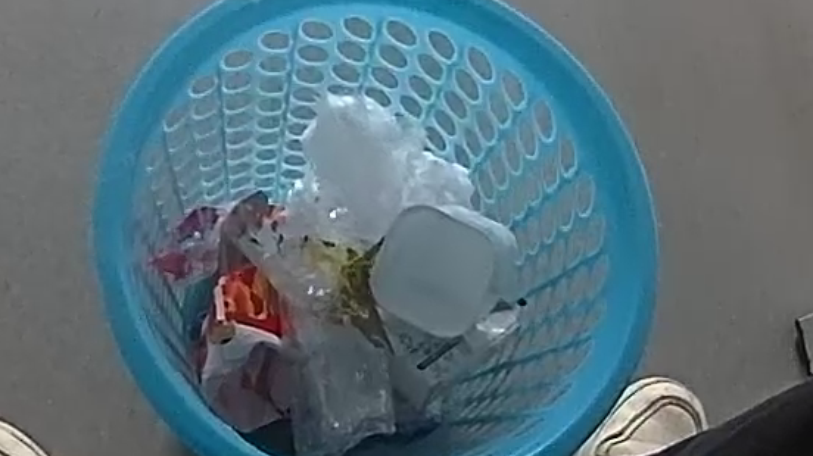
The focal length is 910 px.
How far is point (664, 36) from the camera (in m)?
0.794
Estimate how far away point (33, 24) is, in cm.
68.7
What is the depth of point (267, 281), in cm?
48.3
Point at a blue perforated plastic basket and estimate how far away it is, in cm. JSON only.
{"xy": [206, 130], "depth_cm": 49.5}
